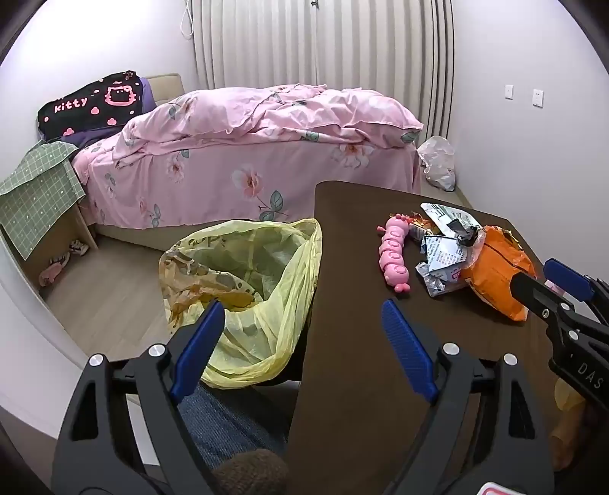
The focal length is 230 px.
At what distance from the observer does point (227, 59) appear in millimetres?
1856

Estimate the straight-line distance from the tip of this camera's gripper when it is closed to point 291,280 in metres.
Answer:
0.154

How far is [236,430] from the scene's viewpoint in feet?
0.608

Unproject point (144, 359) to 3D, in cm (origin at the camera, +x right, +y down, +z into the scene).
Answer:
(-5.6, 4.1, 6.1)

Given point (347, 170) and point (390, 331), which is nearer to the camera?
point (390, 331)

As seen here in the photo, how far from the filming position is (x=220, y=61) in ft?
6.142

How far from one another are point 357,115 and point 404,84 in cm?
183.3

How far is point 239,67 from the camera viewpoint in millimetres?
1909

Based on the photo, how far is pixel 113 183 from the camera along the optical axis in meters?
0.845

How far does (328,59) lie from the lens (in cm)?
171.5

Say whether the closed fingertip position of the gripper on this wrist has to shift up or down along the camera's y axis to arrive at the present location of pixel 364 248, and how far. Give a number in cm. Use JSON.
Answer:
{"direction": "up", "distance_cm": 2.7}

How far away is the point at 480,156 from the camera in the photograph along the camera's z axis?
3.965 feet

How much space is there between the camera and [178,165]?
2.313 feet

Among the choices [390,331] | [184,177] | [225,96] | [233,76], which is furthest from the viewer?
[233,76]

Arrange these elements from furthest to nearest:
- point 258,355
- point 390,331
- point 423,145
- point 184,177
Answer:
1. point 423,145
2. point 184,177
3. point 258,355
4. point 390,331

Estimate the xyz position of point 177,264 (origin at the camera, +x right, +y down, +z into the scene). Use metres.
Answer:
(-0.177, 0.030, 0.298)

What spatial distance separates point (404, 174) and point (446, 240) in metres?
0.344

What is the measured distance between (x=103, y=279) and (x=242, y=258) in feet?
3.714

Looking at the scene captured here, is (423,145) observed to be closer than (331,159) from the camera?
No

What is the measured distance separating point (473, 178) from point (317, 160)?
145.1 centimetres

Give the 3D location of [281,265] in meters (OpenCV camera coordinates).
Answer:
(-0.035, 0.037, 0.394)

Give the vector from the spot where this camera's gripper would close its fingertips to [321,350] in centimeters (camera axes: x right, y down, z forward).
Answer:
(1.9, 6.8, 7.8)

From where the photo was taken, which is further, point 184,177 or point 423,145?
point 423,145

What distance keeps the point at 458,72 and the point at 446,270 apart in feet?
7.331

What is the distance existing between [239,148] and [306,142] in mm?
200

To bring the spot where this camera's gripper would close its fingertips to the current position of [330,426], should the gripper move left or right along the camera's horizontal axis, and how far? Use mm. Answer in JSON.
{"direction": "right", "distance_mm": 24}

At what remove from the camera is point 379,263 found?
291 mm
